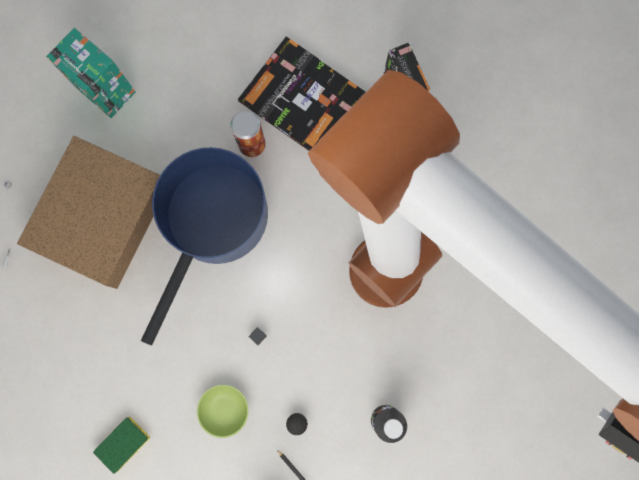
1. Find the distance between the book near x=300, y=94 and the camera. [m] Digits only.
1.43
2. Give the depth of point x=214, y=159 relative to the camera. [m] Digits only.
1.38
3. Where along the depth axis is the box near x=92, y=213, counting from the camera? [m] Digits only.
1.33
